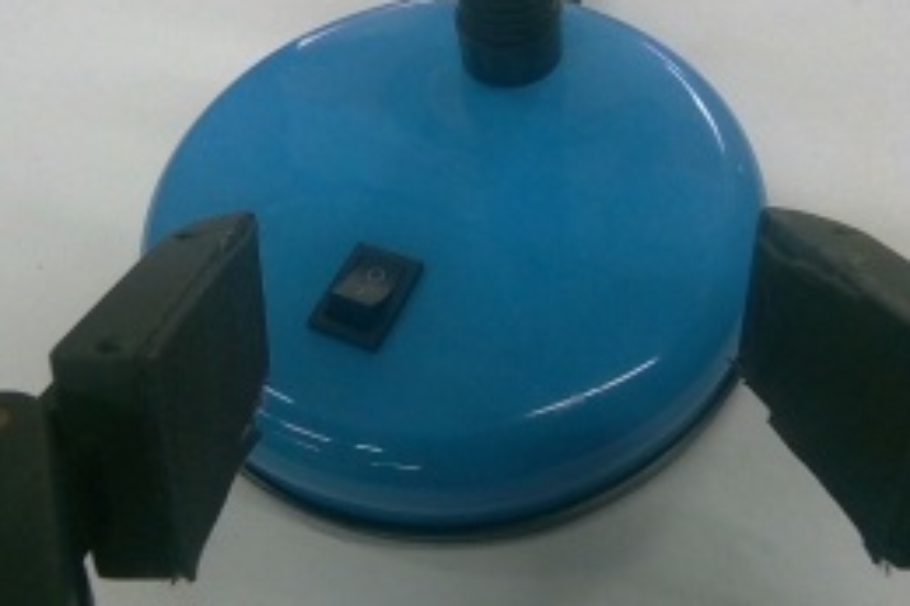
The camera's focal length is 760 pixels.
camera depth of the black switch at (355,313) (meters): 0.144
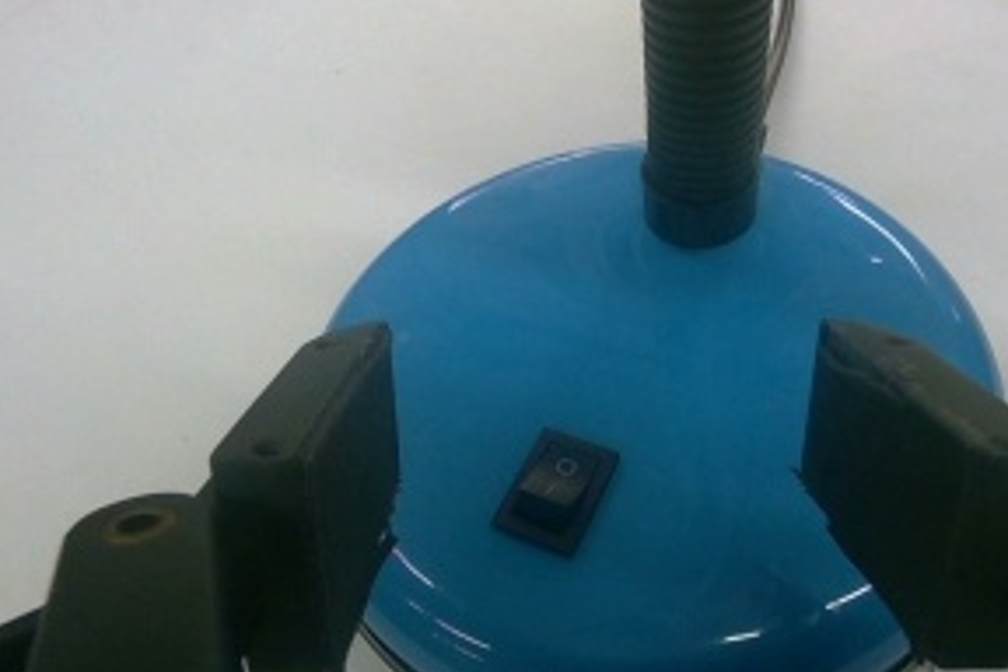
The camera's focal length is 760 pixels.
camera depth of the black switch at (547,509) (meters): 0.128
